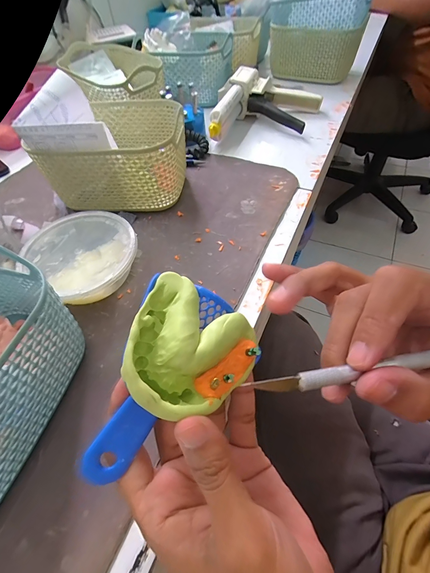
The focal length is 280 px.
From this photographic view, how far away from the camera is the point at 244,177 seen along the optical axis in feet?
1.236

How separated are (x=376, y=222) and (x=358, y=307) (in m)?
1.418

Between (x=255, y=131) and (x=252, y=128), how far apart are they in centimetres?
1.2

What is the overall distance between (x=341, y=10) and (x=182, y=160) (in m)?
0.383

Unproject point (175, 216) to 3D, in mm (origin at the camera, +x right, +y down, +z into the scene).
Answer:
(-47, -84, 338)

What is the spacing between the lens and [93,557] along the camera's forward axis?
6.43 inches

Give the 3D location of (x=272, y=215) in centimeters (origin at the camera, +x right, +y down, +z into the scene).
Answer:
(6.7, -8.2, 32.5)

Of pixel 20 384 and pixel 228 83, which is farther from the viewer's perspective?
pixel 228 83

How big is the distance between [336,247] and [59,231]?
1279 millimetres

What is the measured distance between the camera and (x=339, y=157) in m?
1.670

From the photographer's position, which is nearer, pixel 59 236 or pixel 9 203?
pixel 59 236

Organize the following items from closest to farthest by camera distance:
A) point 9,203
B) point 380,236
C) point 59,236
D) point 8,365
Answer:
point 8,365 → point 59,236 → point 9,203 → point 380,236

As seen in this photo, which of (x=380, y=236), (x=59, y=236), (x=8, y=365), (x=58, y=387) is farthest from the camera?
(x=380, y=236)

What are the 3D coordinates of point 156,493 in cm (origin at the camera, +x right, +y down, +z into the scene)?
(-2.9, 10.2, 13.9)

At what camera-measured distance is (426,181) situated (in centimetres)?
140.1

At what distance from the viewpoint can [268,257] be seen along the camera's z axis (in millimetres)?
292

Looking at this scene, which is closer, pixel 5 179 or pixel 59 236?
pixel 59 236

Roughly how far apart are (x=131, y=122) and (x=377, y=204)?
134.4cm

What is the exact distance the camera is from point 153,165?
0.945ft

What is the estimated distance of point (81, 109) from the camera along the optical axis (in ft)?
1.017

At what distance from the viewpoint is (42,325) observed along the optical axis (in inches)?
6.90

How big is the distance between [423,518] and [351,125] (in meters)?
1.152

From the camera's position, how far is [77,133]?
266mm
